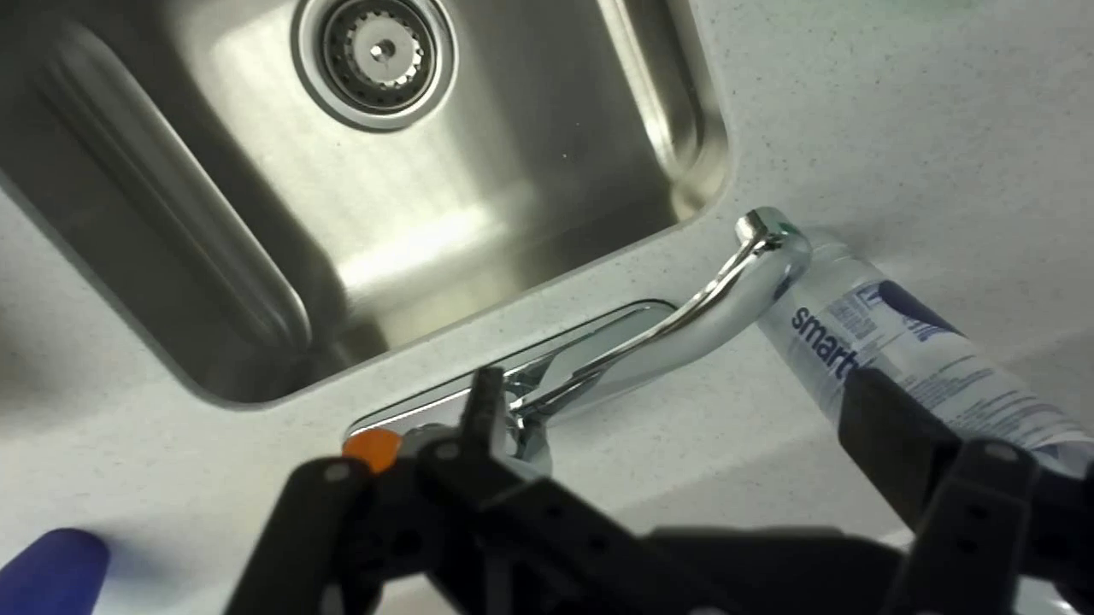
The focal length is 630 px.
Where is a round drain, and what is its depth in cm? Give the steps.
Pixel: (373, 45)
Edges: (297, 65), (455, 65)
Span in the image = 455 - 297 = 158 px
Physical span ~ 11.9 cm
Distance from the camera = focal length * physical span / span in the image = 630 * 11.9 / 158 = 47.4 cm
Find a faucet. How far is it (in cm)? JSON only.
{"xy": [708, 321], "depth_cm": 26.2}
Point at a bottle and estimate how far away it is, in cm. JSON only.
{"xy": [844, 323], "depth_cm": 33.0}
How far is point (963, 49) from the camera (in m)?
0.354
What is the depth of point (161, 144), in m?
0.466
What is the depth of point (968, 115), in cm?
37.3
